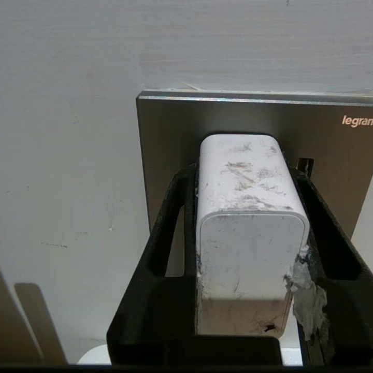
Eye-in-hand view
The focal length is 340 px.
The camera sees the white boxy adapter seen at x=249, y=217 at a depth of nine centimetres.
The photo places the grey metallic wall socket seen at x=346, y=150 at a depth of twelve centimetres.
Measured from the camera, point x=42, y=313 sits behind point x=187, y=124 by eight centimetres.
